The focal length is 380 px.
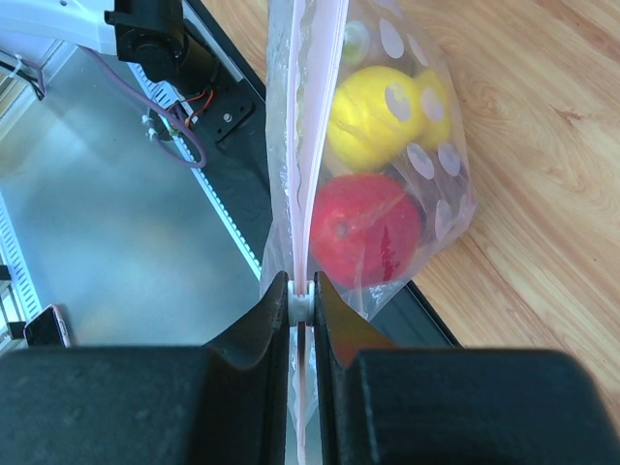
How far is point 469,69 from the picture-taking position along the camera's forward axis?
1.234 ft

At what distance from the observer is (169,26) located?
1.261 ft

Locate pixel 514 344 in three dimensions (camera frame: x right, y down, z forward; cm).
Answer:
(18.6, 10.1, 33.0)

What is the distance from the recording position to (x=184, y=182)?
49.9cm

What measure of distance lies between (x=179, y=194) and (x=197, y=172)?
0.126ft

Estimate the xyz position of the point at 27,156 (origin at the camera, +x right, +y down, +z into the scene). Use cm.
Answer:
(-48.6, -13.0, 64.8)

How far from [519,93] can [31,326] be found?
2.333 ft

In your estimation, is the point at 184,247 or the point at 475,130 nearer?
the point at 475,130

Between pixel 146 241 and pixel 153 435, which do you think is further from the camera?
pixel 146 241

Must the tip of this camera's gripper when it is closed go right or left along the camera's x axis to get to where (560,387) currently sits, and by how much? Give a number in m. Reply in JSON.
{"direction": "right", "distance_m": 0.022}

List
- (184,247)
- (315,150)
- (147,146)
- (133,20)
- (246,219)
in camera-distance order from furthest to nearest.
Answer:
(147,146) → (184,247) → (246,219) → (133,20) → (315,150)

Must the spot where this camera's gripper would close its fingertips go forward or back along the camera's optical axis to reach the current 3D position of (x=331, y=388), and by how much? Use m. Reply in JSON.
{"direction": "back", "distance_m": 0.103}

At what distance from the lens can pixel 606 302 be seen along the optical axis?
308mm

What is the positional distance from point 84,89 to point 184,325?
43.3 centimetres

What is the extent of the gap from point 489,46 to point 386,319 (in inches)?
11.48

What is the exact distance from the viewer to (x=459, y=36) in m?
0.385

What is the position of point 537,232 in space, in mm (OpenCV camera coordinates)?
(208, 1, 335)

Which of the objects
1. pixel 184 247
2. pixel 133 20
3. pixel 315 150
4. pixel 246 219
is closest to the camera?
pixel 315 150

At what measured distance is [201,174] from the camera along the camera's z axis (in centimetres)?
48.8

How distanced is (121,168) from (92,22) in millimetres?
230

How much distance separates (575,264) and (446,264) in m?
0.106

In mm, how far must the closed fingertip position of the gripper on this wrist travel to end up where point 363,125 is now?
148

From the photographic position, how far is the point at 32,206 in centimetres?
62.3

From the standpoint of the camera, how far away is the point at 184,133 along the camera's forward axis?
50.0 cm

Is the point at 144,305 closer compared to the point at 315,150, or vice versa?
the point at 315,150

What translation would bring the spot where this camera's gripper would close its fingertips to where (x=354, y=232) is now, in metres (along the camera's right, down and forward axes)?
(0.030, -0.020, 0.073)

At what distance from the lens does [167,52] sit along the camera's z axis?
396 mm
